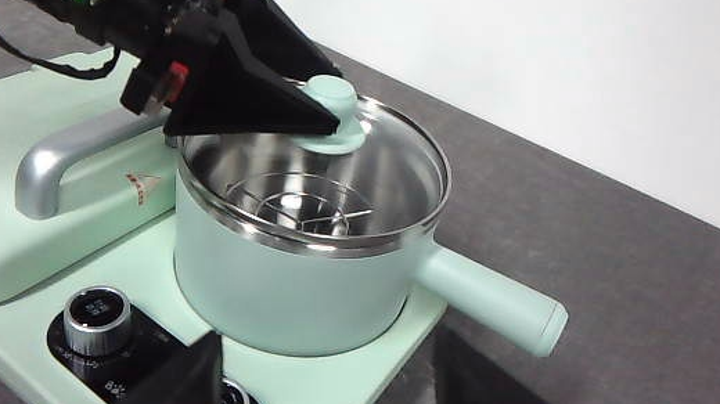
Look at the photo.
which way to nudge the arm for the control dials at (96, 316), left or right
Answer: left
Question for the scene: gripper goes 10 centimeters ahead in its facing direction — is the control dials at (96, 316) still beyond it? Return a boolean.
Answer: true
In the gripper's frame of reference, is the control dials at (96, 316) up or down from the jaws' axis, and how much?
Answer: 10.4 centimeters down
